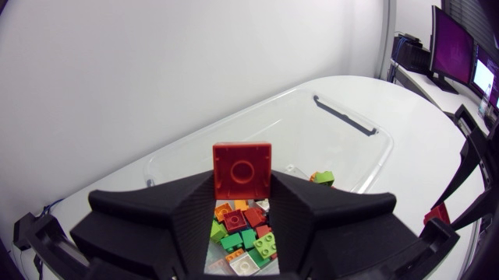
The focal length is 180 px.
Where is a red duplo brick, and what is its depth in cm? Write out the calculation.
Location: (242, 169)
Edge pixels: (213, 172), (270, 171)
Size in pixels = √((270 - 213)² + (172 - 171)²) = 57 px
Physical size ≈ 3.2 cm
Depth = focal length × physical size / size in pixels = 180 × 3.2 / 57 = 10.1 cm
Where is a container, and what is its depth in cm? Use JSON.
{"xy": [352, 134], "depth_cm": 23.1}
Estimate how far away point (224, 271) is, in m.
0.218
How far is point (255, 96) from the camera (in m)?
0.599
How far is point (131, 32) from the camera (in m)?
0.297
